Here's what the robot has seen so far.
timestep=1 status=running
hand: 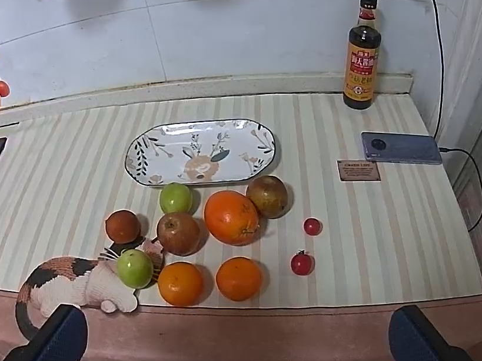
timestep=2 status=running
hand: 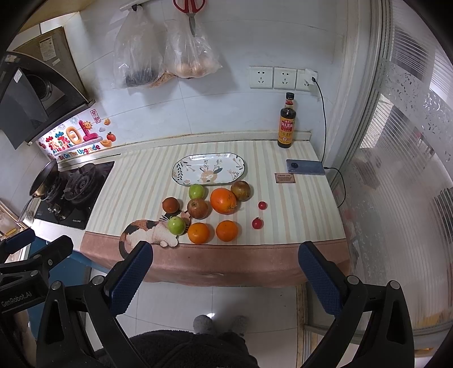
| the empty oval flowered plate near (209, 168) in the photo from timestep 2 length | 291 mm |
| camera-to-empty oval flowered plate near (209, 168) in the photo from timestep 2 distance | 677 mm |
